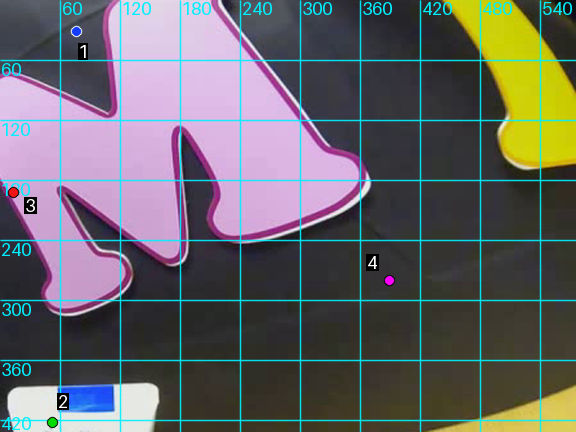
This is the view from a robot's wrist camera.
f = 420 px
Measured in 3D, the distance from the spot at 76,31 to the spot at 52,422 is 16.0 inches.
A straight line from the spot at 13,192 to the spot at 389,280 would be 15.6 inches long.
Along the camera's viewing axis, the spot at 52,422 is 3.4 inches out.
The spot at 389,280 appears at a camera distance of 15.5 inches.
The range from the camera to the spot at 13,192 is 14.6 inches.
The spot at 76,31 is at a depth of 13.7 inches.
